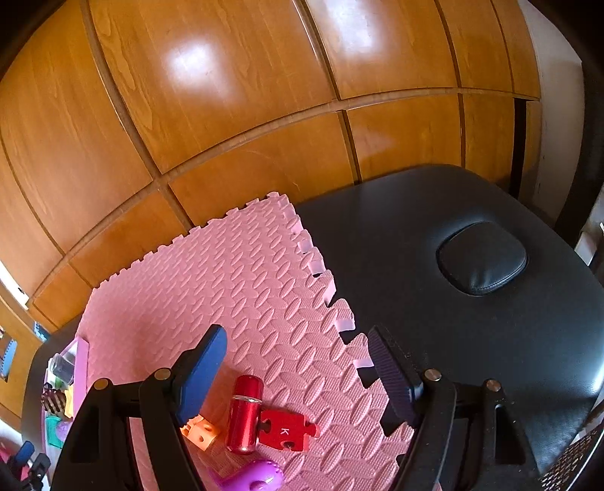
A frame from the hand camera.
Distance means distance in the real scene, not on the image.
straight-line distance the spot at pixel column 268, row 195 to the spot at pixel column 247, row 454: 43.5cm
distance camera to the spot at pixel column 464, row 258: 24.8cm
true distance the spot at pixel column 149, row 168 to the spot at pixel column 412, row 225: 48.4cm
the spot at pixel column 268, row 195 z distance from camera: 45.9cm
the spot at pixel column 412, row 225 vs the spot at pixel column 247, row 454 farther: The spot at pixel column 412, row 225
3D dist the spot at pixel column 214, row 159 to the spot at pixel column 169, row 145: 9.6cm
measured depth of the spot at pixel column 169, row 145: 34.9cm
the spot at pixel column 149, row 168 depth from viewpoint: 36.1cm
